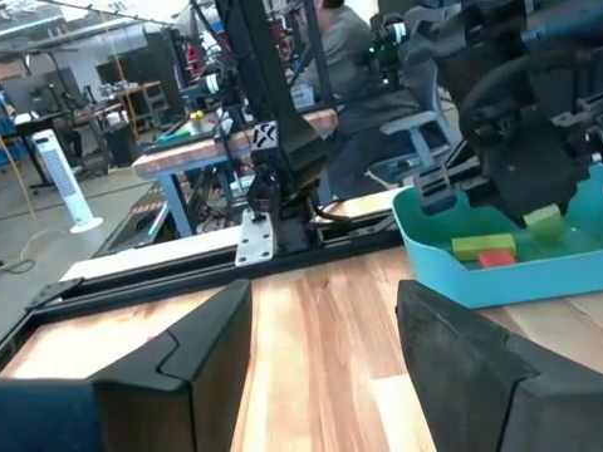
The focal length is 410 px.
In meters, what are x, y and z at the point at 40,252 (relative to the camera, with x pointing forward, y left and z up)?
(3.285, 2.154, -0.223)

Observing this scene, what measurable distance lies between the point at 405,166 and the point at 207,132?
0.873 m

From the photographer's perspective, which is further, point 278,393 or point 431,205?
point 431,205

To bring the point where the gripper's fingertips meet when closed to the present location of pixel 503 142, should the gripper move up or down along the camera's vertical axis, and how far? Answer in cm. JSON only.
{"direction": "up", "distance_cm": 8.2}

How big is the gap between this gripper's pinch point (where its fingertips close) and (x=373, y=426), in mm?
220

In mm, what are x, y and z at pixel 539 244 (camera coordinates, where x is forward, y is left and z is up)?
(432, -250, -19)

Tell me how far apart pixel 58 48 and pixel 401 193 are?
5.141 meters

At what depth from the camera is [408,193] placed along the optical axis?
449mm

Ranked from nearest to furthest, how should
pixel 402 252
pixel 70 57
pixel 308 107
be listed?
pixel 402 252 → pixel 308 107 → pixel 70 57

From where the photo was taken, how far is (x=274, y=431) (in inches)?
11.91

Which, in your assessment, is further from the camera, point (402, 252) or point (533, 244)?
point (402, 252)

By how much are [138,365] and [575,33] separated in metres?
0.298

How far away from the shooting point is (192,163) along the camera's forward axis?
4.962ft

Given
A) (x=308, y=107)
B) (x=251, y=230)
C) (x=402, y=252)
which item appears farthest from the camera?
(x=308, y=107)

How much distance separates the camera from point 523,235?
1.489 feet

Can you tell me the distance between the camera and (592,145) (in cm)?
31.9

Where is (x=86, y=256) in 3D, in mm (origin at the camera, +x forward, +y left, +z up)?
(3017, 1626, -232)

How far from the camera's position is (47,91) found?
4356 millimetres

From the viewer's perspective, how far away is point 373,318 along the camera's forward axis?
0.394m

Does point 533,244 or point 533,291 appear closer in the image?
point 533,291

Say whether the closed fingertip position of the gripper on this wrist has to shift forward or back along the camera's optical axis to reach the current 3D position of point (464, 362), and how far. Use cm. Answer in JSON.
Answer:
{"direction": "back", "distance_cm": 3.6}

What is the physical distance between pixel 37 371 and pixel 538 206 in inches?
20.23

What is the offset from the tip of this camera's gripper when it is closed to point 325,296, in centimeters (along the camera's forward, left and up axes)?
(33.5, -1.9, -5.7)

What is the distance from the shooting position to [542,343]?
1.053 ft

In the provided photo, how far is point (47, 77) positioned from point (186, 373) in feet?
17.411

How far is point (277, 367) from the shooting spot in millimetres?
363

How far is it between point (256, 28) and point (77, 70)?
16.292 ft
